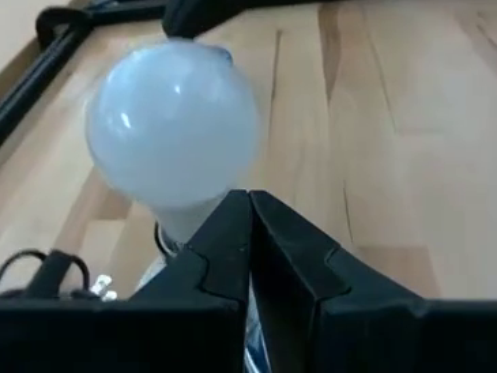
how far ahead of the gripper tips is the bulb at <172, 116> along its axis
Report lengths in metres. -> 0.031 m.
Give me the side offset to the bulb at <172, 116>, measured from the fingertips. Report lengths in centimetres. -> Left 2.1 cm.
